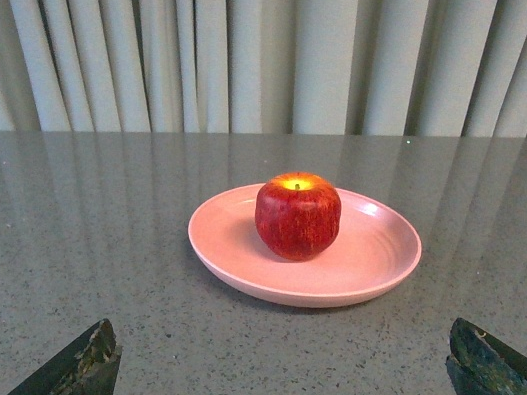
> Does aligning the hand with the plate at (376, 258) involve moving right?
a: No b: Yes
b
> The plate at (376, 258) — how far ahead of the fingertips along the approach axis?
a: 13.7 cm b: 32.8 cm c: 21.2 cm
c
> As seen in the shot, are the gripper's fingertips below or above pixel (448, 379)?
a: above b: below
a
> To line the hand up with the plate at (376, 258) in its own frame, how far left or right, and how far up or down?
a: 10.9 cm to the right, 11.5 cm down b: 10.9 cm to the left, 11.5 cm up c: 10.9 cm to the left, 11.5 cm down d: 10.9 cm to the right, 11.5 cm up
a
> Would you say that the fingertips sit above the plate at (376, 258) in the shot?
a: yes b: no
b
